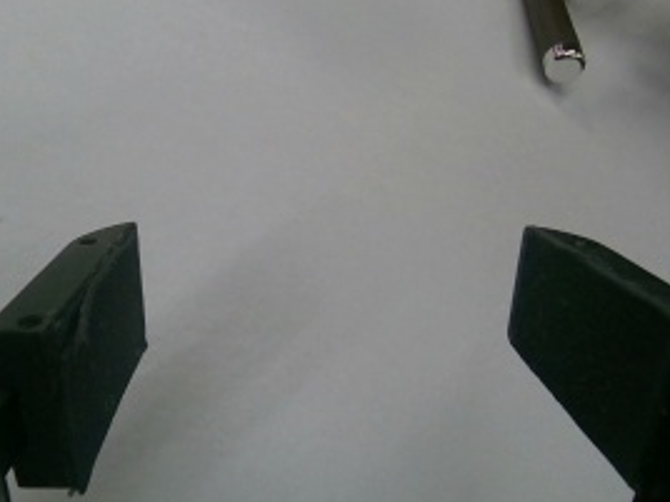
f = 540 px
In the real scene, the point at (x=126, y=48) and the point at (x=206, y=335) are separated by eleven centimetres, point to point.
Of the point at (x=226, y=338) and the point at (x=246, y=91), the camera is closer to the point at (x=226, y=338).
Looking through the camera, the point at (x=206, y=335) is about fifteen centimetres away.
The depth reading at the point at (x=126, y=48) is nineteen centimetres.
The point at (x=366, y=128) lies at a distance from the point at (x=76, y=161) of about eleven centimetres.
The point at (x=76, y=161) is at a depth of sixteen centimetres.
